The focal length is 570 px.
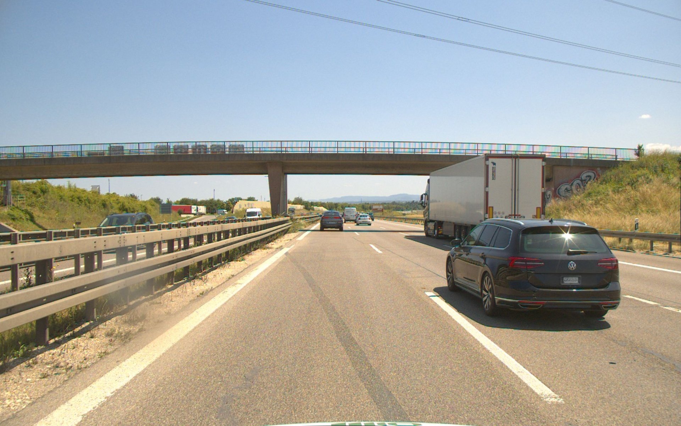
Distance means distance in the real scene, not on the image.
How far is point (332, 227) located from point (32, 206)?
40.1m

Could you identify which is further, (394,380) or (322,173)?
(322,173)

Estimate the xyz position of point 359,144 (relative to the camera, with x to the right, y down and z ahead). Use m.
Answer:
(1.16, -5.27, 48.64)

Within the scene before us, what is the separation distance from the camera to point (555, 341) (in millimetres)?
7122

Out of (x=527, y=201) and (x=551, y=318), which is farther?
(x=527, y=201)

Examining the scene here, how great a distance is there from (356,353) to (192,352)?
185 centimetres

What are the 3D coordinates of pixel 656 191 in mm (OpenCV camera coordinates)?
(21509, -1222, 39696)

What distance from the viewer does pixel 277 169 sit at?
49330 mm

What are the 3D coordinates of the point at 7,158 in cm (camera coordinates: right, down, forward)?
(-2833, -408, 4793)

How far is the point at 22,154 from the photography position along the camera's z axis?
157ft

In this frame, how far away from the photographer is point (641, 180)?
137ft

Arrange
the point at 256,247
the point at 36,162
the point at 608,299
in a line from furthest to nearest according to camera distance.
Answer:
the point at 36,162, the point at 256,247, the point at 608,299

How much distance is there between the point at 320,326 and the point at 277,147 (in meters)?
41.4

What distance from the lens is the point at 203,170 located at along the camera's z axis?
49440 millimetres

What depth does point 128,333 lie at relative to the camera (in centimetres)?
747

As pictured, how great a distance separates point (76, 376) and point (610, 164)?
50686mm

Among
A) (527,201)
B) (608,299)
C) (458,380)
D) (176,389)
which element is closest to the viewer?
(176,389)

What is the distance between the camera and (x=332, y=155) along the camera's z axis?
1909 inches

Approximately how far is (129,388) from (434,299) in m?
6.47

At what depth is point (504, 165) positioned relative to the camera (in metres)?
23.3

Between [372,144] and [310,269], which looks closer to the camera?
[310,269]

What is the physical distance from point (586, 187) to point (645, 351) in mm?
42106

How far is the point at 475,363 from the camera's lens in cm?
609
